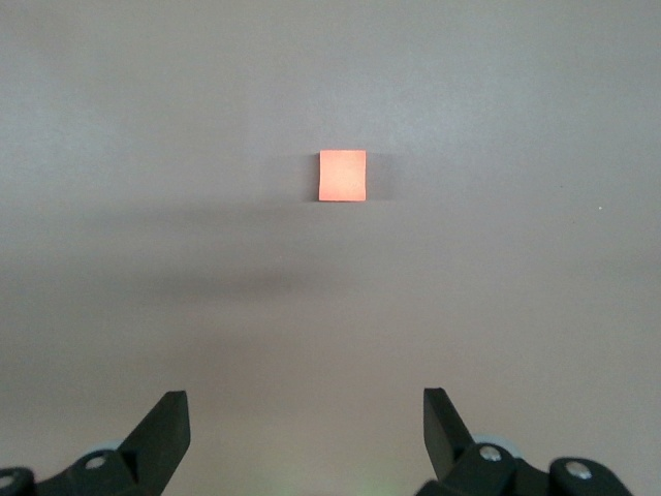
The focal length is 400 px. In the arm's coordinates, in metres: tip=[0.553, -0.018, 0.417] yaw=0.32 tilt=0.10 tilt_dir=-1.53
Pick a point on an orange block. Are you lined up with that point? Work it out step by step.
Orange block: pixel (343, 165)
Going straight down, the gripper lands at: (330, 229)
Gap right in the picture ≈ 0.018 m
Gap up in the picture ≈ 0.090 m
Picture right, in the arm's axes = (cos(yaw), sin(yaw)) = (cos(0.32), sin(0.32)) = (0.949, 0.315)
Picture up, in the arm's axes = (-sin(yaw), cos(yaw)) = (-0.315, 0.949)
Move = gap right × picture right + gap up × picture up = 0.018 × (0.949, 0.315) + 0.090 × (-0.315, 0.949) = (-0.011, 0.091) m
Goal = tip + move = (0.553, -0.018) + (-0.011, 0.091) = (0.542, 0.073) m
Length of the move = √((-0.011)² + 0.091²) = 0.092 m
Lined up (within 0.02 m)? 0.092 ≥ 0.02, so no
